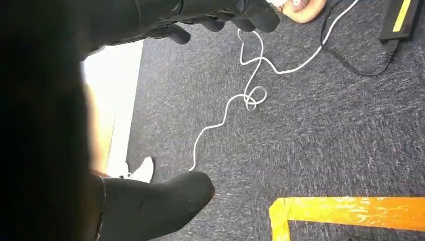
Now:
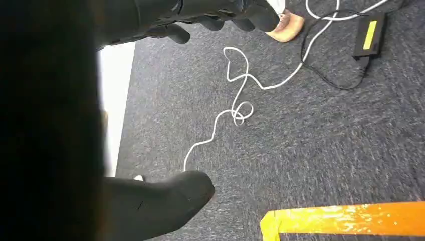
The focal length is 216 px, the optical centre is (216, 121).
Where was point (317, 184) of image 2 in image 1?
[331, 173]
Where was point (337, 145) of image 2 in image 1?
[355, 135]
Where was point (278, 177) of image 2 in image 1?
[289, 165]
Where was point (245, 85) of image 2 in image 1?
[259, 68]
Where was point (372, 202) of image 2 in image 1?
[389, 195]
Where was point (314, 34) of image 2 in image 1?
[337, 15]
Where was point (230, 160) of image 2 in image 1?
[241, 146]
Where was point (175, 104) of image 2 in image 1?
[185, 87]
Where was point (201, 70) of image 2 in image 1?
[213, 52]
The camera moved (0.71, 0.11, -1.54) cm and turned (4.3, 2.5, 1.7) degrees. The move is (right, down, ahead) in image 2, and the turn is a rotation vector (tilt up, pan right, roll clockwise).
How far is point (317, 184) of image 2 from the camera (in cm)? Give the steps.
Same point in image 1: (331, 173)
Lens distortion: small
Without the rotation = (331, 173) rotated by (-4.3, -2.5, -1.7) degrees = (323, 186)
Parallax in x = 323 - 317 = 6 px, too small to triangulate
Depth by eye ≈ 54.3 cm
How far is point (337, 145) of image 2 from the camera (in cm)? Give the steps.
Same point in image 1: (355, 135)
Lens distortion: small
Without the rotation = (355, 135) rotated by (-4.3, -2.5, -1.7) degrees = (344, 147)
Parallax in x = 344 - 337 = 7 px, too small to triangulate
Depth by eye ≈ 53.7 cm
